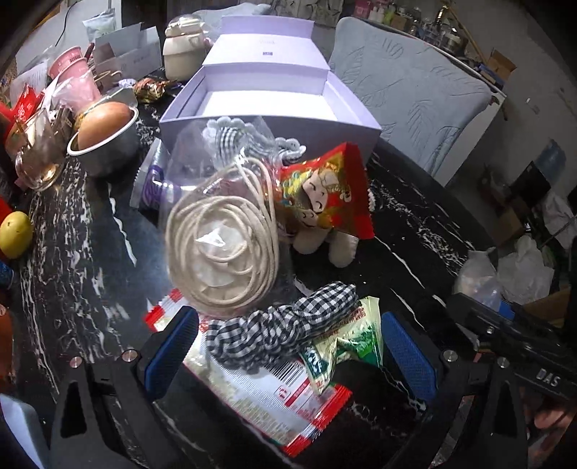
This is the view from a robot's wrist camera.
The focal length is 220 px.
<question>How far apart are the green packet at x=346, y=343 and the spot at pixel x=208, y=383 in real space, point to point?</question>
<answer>8.8cm.</answer>
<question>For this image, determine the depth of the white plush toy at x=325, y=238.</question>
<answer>15.5cm.</answer>
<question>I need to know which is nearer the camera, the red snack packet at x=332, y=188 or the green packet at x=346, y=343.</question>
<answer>The red snack packet.</answer>
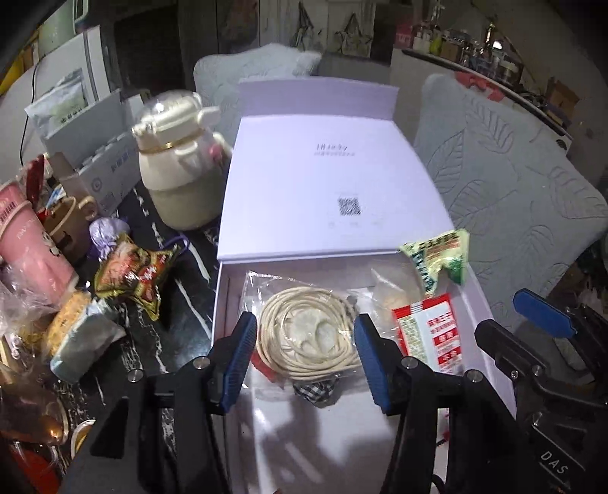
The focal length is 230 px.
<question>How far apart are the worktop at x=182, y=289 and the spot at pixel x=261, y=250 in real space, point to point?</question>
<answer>11.2cm.</answer>
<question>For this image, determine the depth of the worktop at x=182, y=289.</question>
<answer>22.2cm.</answer>
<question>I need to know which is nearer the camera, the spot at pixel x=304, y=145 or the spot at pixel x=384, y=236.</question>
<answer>The spot at pixel x=384, y=236.</answer>
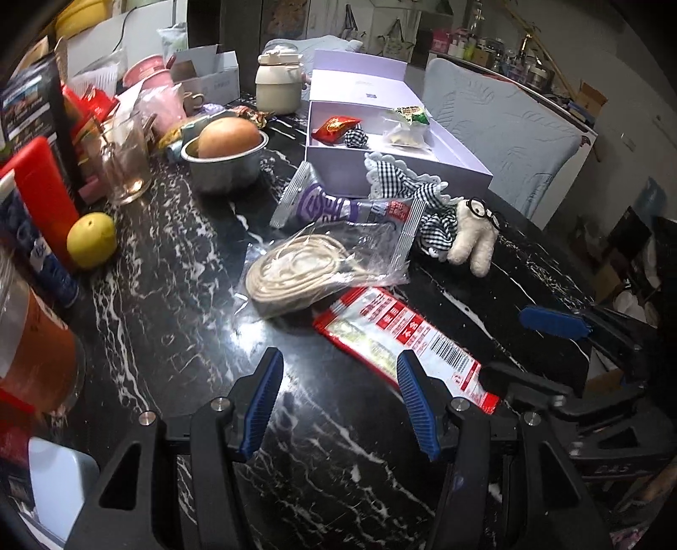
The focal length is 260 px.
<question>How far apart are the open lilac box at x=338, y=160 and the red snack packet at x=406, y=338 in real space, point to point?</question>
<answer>17.8cm.</answer>
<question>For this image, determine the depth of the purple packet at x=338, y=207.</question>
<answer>18.9cm.</answer>
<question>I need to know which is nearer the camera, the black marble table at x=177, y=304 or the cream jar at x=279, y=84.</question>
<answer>The black marble table.</answer>
